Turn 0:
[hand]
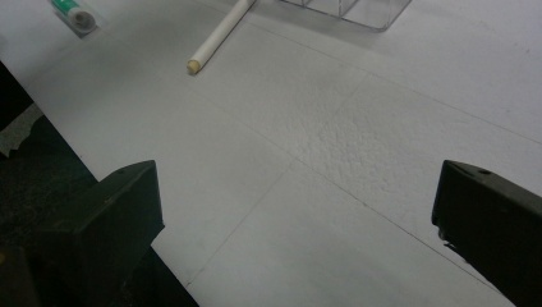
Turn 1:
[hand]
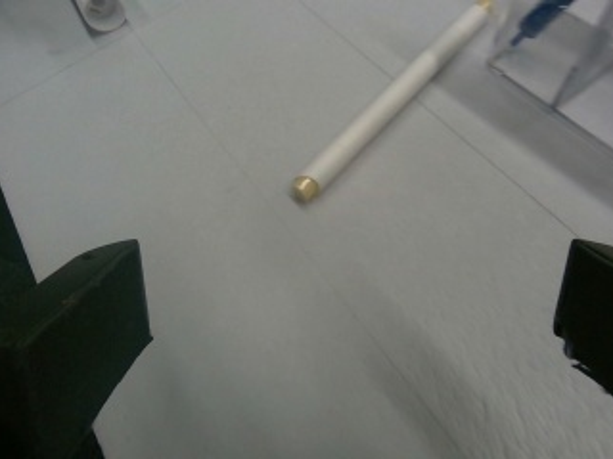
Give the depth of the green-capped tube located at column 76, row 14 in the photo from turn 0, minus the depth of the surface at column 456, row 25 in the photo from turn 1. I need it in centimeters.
10.5
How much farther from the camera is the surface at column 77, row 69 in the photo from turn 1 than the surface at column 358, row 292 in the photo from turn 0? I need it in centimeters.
10.3
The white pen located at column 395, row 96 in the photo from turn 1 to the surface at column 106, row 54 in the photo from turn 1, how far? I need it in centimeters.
18.0
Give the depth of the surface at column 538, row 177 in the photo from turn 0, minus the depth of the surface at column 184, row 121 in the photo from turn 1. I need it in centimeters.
-6.5
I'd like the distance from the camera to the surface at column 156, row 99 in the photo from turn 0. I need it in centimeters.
25.5
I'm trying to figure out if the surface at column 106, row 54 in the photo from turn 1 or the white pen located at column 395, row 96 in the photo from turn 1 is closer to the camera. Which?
white pen located at column 395, row 96 in the photo from turn 1
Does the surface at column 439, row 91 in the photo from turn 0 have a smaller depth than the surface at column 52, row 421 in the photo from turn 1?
no
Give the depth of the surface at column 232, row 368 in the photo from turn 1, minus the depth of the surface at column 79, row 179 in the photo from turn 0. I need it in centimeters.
-6.2
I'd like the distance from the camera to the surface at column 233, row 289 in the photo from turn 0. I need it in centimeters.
16.4
